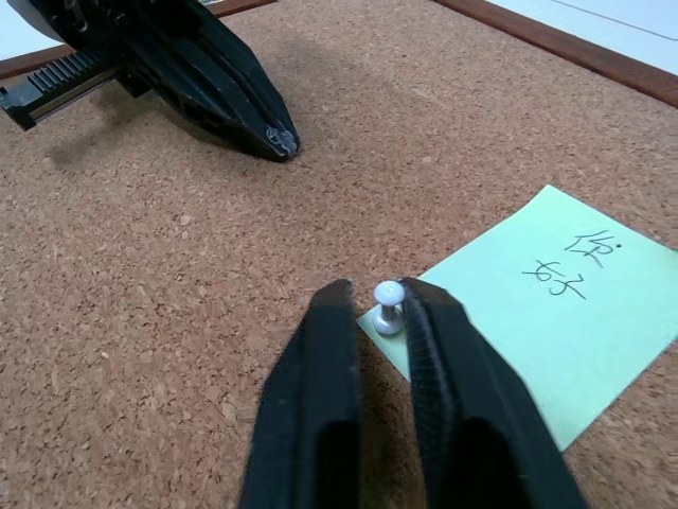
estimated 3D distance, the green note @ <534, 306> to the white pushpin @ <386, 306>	41 mm
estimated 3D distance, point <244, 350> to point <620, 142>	148 mm
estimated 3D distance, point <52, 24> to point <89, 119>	40 mm
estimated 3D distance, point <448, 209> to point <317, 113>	75 mm
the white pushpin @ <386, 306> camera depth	97 mm
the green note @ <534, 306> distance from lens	107 mm
